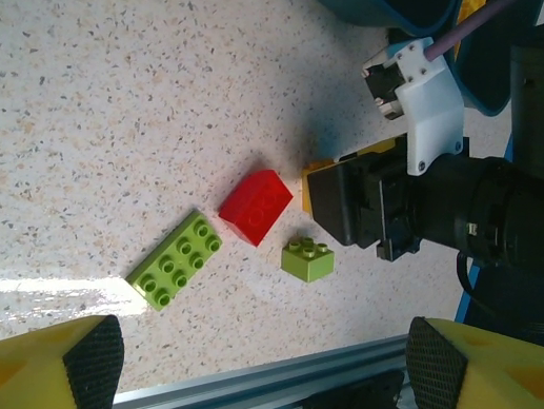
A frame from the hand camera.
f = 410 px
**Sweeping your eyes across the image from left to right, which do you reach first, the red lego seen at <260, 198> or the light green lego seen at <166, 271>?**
The light green lego

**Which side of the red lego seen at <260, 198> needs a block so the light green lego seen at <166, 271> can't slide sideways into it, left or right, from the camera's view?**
Left

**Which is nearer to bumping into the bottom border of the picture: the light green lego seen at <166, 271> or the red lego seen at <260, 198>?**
The light green lego

